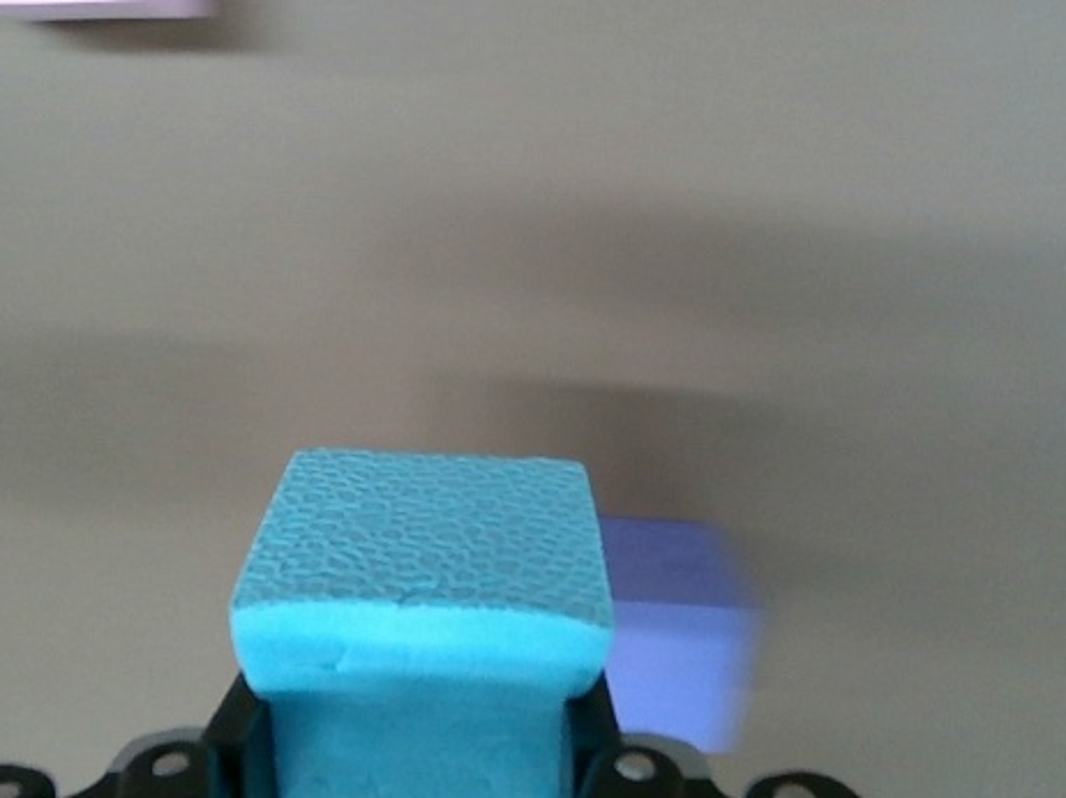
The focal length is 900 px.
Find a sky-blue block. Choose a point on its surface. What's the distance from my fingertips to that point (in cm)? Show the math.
Where the fingertips would meet: pixel (431, 690), depth ≈ 16.4 cm
Sky-blue block: pixel (425, 603), depth ≈ 13.1 cm
Forward = object depth − fingertip depth = 13.1 − 16.4 = -3.3 cm
Right of the fingertips ≈ 0.1 cm
Down from the fingertips ≈ -2.5 cm
Distance = √(forward² + right² + down²) = √((-3.3)² + 0.1² + (-2.5)²) = 4.1 cm
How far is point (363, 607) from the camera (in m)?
0.13
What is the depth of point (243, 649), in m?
0.13
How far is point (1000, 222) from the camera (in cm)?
31.2
